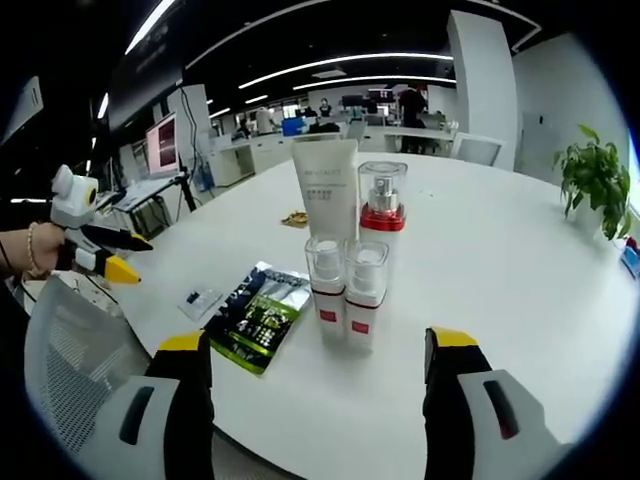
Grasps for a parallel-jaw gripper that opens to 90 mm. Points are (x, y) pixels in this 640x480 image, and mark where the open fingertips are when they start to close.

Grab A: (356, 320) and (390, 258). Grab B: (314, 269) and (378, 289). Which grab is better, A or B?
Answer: A

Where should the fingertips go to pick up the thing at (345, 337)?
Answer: [[301, 264], [396, 295]]

